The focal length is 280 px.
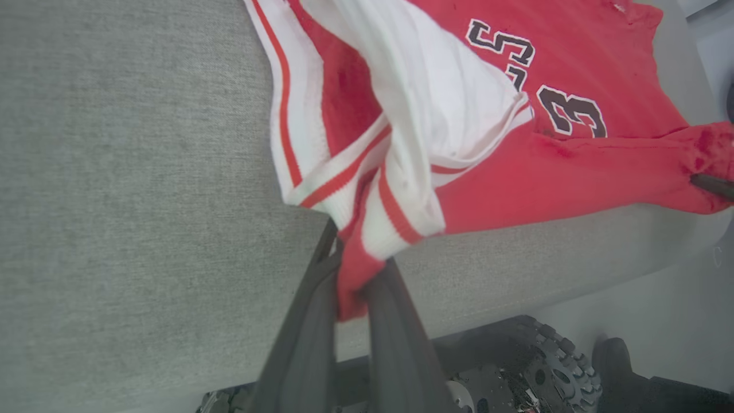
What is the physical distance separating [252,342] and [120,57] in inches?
6.13

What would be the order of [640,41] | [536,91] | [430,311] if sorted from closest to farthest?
1. [430,311]
2. [536,91]
3. [640,41]

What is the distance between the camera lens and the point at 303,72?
140mm

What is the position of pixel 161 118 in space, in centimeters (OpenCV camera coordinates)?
(-9.9, -3.7, 13.4)

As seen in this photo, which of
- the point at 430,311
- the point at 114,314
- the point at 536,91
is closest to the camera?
the point at 114,314

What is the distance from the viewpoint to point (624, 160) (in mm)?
222

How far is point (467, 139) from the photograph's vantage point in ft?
0.388

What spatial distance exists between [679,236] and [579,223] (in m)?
0.200

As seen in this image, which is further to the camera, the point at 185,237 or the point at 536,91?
the point at 536,91

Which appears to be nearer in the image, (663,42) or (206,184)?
(206,184)

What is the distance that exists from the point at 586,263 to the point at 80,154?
14.38 inches

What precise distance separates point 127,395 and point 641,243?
1.435 ft

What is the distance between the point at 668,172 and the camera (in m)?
0.238

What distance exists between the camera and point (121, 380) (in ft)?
0.412

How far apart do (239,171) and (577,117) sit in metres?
0.266

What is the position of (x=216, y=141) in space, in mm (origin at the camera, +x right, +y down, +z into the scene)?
(-76, -27, 142)

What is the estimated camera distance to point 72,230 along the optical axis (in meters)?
0.120

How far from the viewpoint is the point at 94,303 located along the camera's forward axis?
0.398 feet

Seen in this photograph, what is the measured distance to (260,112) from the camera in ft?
0.493

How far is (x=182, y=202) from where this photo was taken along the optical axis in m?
0.135

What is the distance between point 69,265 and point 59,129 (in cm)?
6.1

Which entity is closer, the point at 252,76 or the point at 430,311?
the point at 252,76

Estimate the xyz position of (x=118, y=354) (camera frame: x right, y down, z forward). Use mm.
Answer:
(-115, 74, 125)
